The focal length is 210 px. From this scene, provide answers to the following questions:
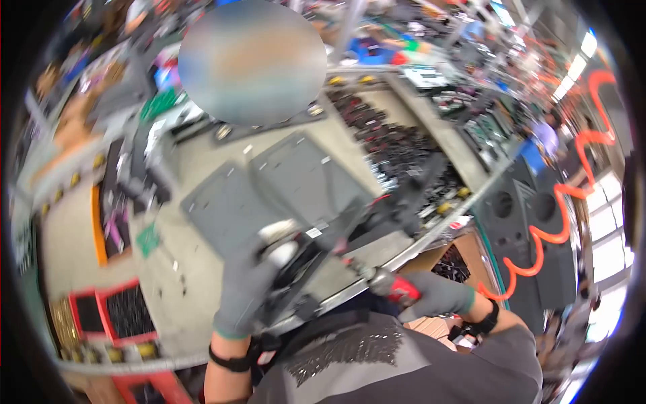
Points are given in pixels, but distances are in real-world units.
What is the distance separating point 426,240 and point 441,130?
0.441 metres

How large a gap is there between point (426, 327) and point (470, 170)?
0.587m

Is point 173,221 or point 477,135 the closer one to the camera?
point 173,221

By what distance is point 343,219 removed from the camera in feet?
1.024

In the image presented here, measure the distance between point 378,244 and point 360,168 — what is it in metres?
0.176

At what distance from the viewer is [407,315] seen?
0.251 m

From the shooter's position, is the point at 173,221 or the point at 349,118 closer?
the point at 173,221

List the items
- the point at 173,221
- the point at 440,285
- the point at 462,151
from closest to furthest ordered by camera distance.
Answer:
1. the point at 440,285
2. the point at 173,221
3. the point at 462,151

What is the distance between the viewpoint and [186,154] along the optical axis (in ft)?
1.304

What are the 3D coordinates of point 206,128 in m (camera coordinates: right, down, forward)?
(-0.273, -0.171, 0.409)

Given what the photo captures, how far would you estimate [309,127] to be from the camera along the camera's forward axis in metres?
0.482

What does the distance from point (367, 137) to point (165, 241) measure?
619 millimetres

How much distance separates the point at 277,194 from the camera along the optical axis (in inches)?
15.59

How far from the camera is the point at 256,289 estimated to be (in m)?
0.209

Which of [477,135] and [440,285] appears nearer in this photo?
[440,285]

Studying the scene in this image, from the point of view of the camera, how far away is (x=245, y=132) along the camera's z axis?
17.57 inches

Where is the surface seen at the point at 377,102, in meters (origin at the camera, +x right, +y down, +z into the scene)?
(0.203, -0.369, 0.689)

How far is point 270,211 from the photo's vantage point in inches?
14.76

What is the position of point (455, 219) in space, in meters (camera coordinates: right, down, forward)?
(0.391, 0.053, 0.521)

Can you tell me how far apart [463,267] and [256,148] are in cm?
93.4

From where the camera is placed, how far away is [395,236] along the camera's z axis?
449 millimetres

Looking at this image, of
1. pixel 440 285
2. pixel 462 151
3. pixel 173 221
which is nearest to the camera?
pixel 440 285

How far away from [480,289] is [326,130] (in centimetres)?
88.9
